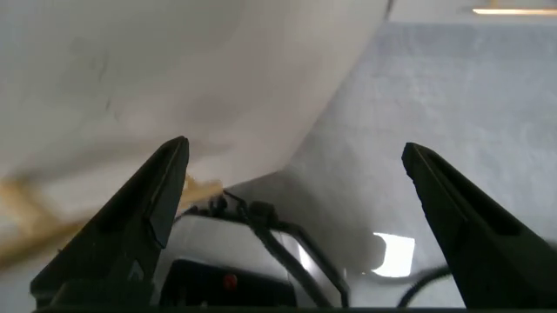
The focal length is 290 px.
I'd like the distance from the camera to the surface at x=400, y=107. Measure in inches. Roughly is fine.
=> 28 inches
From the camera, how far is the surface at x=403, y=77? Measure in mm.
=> 697 millimetres
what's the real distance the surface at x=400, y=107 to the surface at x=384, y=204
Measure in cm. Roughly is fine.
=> 25 centimetres
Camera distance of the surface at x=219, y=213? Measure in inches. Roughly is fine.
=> 23 inches
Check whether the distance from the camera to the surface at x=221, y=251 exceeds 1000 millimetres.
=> No
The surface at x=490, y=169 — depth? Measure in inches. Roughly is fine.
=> 26 inches
